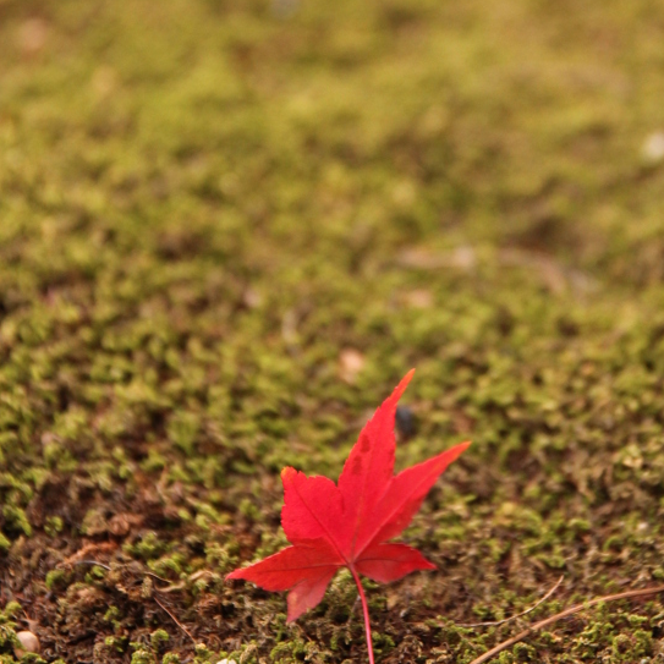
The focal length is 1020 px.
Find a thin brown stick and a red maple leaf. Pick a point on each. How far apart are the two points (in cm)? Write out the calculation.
Thin brown stick: pixel (542, 624), depth ≈ 18.3 cm
Red maple leaf: pixel (350, 520), depth ≈ 17.6 cm
Offset across the image ≈ 4.0 cm
Depth offset = 18.3 − 17.6 = 0.7 cm
Total distance = √(offset across the image² + depth offset²) = √(4.0² + 0.7²) = 4.1 cm
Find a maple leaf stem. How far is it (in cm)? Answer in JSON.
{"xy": [368, 638], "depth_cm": 17.5}
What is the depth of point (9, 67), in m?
0.275
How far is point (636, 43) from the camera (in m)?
0.290
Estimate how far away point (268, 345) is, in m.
0.231
